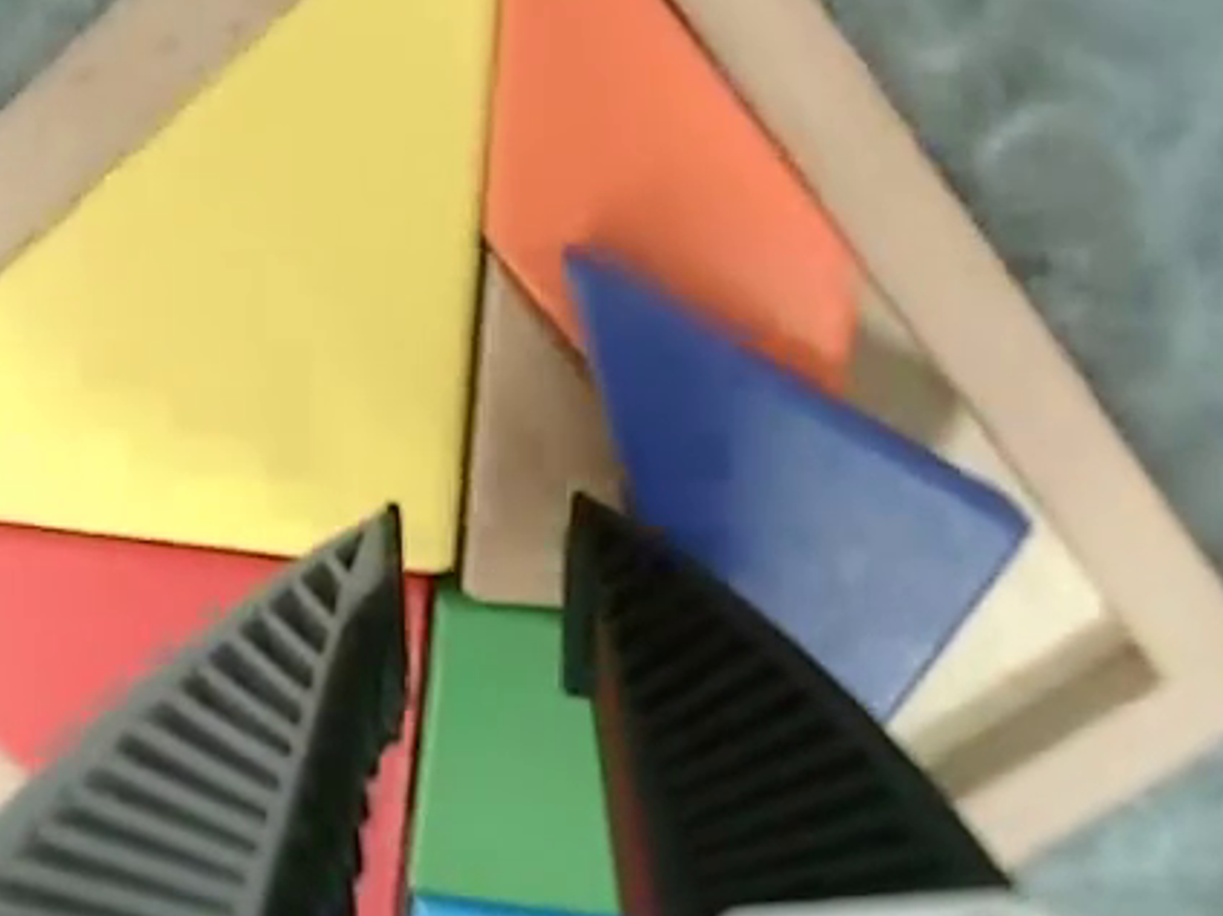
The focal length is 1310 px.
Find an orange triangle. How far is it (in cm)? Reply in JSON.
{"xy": [631, 128], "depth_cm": 11.2}
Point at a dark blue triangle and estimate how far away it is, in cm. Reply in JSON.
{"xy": [805, 478], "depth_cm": 11.7}
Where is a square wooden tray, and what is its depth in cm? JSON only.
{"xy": [56, 166], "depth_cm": 11.6}
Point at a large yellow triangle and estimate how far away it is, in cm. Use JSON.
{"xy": [229, 273], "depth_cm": 11.7}
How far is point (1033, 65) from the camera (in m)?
0.120
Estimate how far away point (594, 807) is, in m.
0.133
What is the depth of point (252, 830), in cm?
8.5
